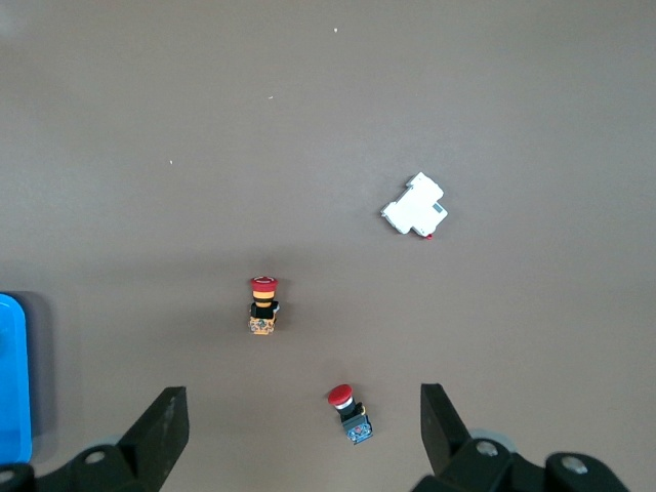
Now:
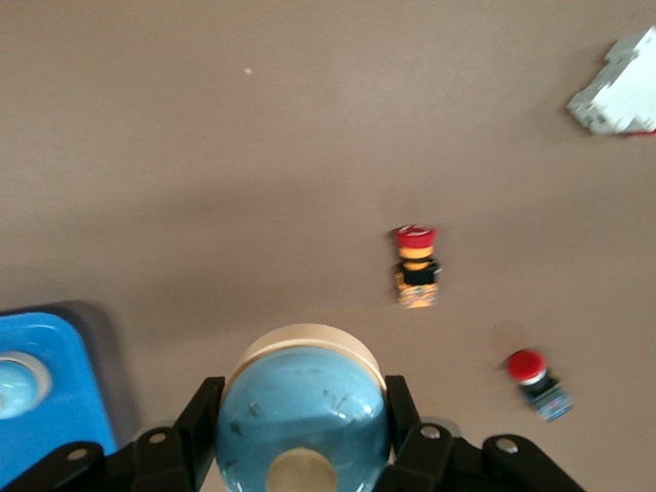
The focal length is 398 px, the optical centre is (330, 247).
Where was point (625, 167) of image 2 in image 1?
[422, 259]
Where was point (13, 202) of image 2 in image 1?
[7, 219]
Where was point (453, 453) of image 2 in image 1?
on the gripper
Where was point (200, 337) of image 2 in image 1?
[109, 332]
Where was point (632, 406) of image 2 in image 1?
hidden
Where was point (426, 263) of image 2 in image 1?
[269, 304]
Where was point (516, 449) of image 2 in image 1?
on the gripper
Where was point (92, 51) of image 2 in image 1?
[78, 137]
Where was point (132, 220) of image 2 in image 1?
[80, 243]
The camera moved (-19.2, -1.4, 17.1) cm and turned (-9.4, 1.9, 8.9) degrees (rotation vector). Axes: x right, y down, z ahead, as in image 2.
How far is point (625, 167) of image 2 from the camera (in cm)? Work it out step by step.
Match in image 1: (422, 259)
Lens distortion: small
Without the rotation = (422, 259) rotated by (9.4, -1.9, -8.9) degrees = (405, 180)
Disparity in x = 405 - 625 = -220 px
Pixels from centre = 405 - 330 = 75 px
Depth = (focal length × move right - pixels from centre × move ahead) / disparity = (398 × (-19.2) - 75 × 17.1) / (-220) = (-7641.6 - 1282.5) / (-220) = -8924.1 / (-220) = 40.6 cm
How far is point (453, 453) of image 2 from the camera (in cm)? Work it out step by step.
Match in image 1: it moves with the camera, so can't triangulate
Depth by eye ≈ 10.8 cm
